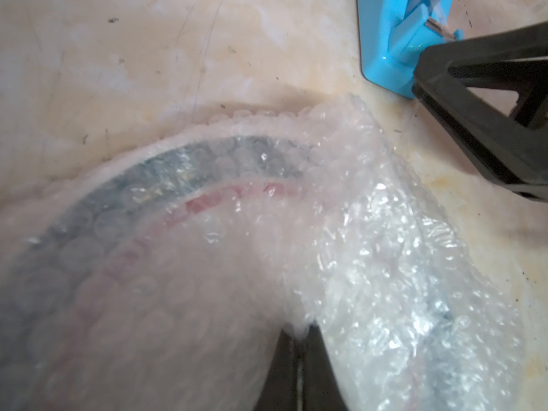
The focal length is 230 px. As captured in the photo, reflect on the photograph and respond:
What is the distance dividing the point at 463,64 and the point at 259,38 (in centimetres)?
10.4

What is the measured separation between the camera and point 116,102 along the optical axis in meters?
0.099

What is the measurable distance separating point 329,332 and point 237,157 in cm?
8.0

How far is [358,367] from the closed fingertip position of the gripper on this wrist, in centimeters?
3.0

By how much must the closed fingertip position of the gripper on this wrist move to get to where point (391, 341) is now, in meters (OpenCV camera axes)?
(0.043, 0.007, 0.003)

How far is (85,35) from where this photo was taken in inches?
3.92

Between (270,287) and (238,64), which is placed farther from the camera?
(238,64)

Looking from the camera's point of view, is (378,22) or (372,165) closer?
(372,165)

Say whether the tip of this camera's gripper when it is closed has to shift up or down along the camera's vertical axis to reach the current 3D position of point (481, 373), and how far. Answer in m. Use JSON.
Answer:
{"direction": "down", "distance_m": 0.032}

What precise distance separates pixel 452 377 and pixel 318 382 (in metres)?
0.086

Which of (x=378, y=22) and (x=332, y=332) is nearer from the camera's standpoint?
(x=332, y=332)

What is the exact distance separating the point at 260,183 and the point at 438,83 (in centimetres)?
10.3

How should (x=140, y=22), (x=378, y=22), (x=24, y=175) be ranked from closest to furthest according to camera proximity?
(x=24, y=175) → (x=140, y=22) → (x=378, y=22)

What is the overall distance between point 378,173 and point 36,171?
0.436 ft

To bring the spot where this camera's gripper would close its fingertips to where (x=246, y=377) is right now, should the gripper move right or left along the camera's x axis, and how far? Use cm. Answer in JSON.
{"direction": "left", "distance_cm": 2.0}

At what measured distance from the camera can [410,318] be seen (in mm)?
99

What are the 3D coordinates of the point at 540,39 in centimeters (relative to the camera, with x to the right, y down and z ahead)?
(11.3, -6.6, 8.6)

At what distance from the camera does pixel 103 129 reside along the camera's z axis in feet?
0.314

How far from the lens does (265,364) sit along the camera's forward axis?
89 mm

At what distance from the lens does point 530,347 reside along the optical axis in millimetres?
145

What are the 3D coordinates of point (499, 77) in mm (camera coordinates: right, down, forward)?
(116, -62, 106)

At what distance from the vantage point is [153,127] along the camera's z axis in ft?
0.330

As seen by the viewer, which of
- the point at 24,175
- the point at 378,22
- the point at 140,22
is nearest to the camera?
the point at 24,175

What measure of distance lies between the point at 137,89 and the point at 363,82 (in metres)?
0.127

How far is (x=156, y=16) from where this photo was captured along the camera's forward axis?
0.109 m

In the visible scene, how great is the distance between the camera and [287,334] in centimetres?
8.5

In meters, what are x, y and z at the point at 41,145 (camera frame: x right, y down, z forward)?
(-0.081, -0.020, 0.089)
